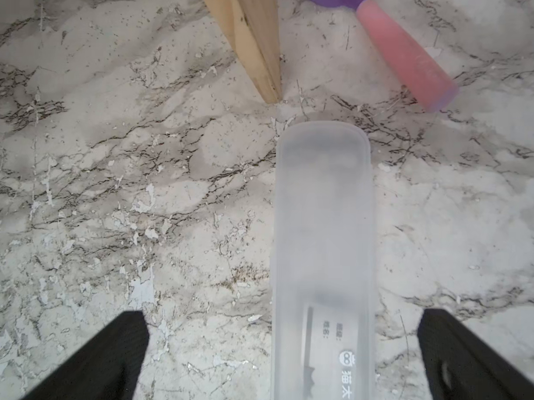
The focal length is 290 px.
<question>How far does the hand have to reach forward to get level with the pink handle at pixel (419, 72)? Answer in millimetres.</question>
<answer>153 millimetres.</answer>
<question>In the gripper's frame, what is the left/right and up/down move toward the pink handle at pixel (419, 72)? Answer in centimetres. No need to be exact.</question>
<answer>Right: 10 centimetres / up: 5 centimetres.</answer>
